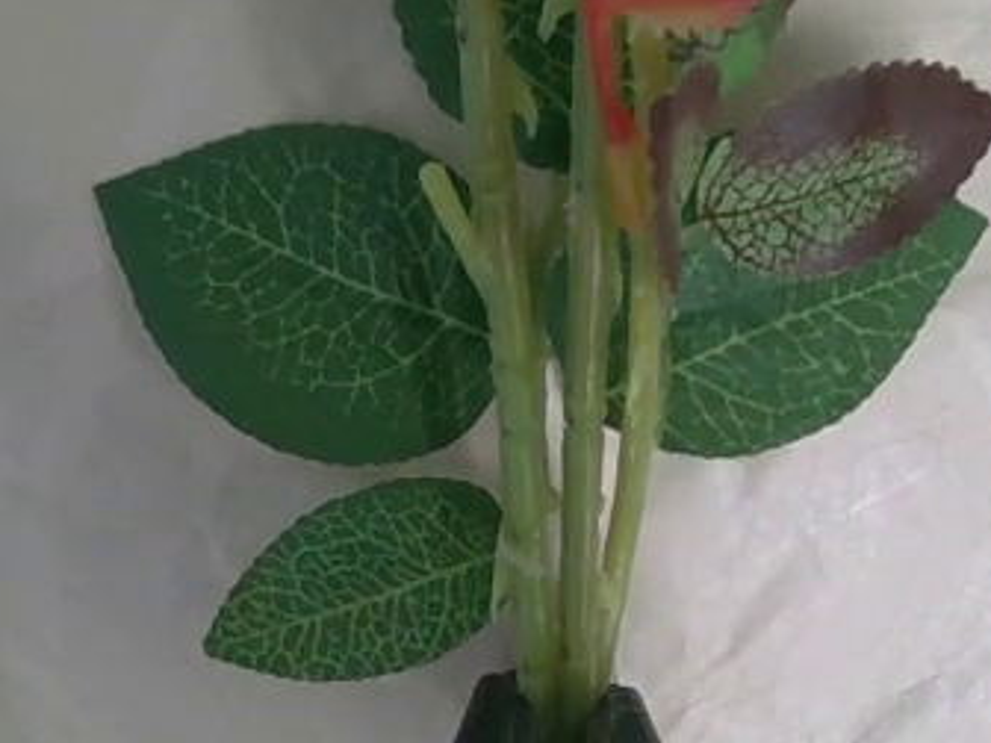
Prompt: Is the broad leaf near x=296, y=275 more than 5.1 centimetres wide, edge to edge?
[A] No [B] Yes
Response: [A] No

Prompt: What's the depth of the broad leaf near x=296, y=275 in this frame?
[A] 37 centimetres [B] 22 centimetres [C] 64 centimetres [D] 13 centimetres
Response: [D] 13 centimetres

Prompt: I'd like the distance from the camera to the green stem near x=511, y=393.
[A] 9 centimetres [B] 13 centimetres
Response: [B] 13 centimetres

